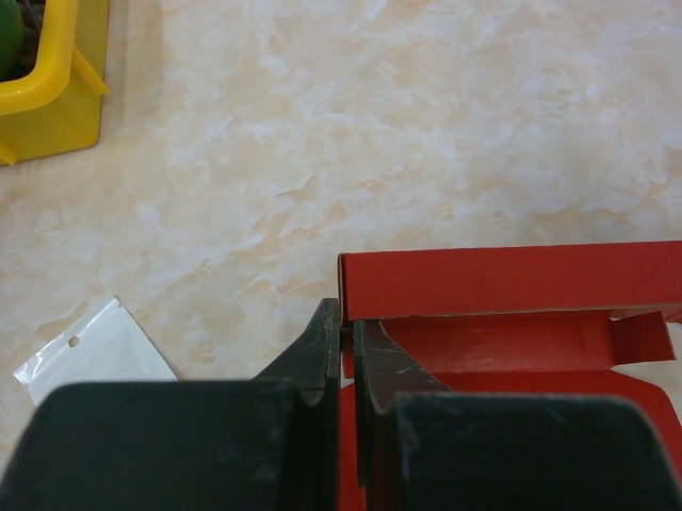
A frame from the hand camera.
I want the one farther from the camera, the spot at pixel (622, 202) or the spot at pixel (579, 37).
The spot at pixel (579, 37)
Depth check: which is nearer the camera, the spot at pixel (49, 153) or the small whitish plastic wrapper @ (98, 346)?
The small whitish plastic wrapper @ (98, 346)
How long would a straight line from the spot at pixel (410, 185) to the small whitish plastic wrapper @ (98, 346) be? Roughly is fine. Say it as you would aloud.
Nineteen centimetres
Depth reading at the spot at pixel (111, 252)? Roughly is fine. Say it as you would aloud.
Twenty-four centimetres
How far back from the lens is the spot at pixel (259, 260)? Roughly is fine. Say it as you would aloud.
Twenty-three centimetres
What distance separates the spot at pixel (50, 69) from the camera? Roughly is fine. Say it as you would aloud.
Twenty-two centimetres
Let me check the distance from the spot at pixel (259, 260) to the spot at pixel (111, 252). Roughly is fine. Say it as you would aloud.
Nine centimetres
So how far away from us is the spot at pixel (410, 185) in this picture? Roughly is fine. Say it as you would aloud.
Twenty-four centimetres
